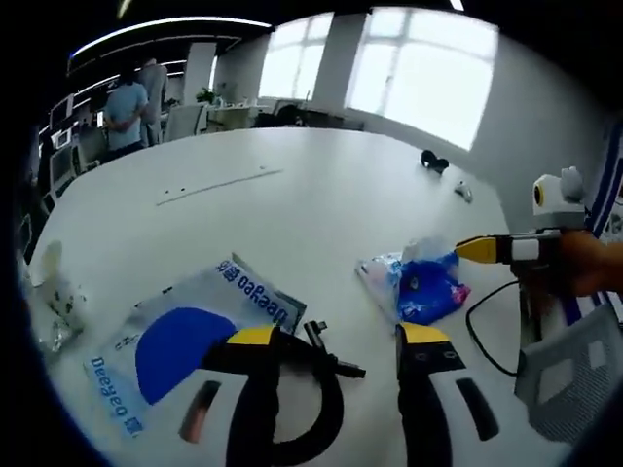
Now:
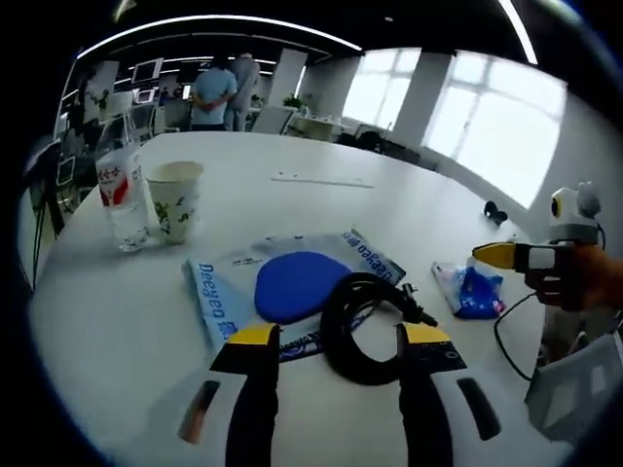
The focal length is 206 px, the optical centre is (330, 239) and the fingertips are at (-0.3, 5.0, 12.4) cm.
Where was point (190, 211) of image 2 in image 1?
[70, 299]
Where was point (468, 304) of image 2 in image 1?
[414, 309]
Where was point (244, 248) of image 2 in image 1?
[121, 326]
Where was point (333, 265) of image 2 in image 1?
[210, 319]
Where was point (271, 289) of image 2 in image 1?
[150, 369]
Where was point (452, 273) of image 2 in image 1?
[384, 274]
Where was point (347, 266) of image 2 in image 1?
[226, 316]
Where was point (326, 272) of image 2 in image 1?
[202, 331]
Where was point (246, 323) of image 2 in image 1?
[145, 413]
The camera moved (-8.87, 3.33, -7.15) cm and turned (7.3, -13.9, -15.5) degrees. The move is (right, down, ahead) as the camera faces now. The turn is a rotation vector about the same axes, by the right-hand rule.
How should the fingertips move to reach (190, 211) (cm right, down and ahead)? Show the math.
In image 1: (70, 299)
Lens distortion: too large to triangulate
Depth ~ 18.7 cm
Right of the camera ~ -15.5 cm
Down from the camera ~ -3.1 cm
From the fingertips = (right, down, depth) - fingertips = (-15.5, -3.1, 18.7) - (-0.3, 5.0, 12.4) = (-15.2, -8.1, 6.3) cm
Between the fingers? no
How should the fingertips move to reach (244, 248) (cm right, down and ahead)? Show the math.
In image 1: (121, 326)
Lens distortion: too large to triangulate
Depth ~ 21.0 cm
Right of the camera ~ -9.3 cm
Down from the camera ~ 1.0 cm
From the fingertips = (right, down, depth) - fingertips = (-9.3, 1.0, 21.0) - (-0.3, 5.0, 12.4) = (-9.0, -4.0, 8.6) cm
Between the fingers? no
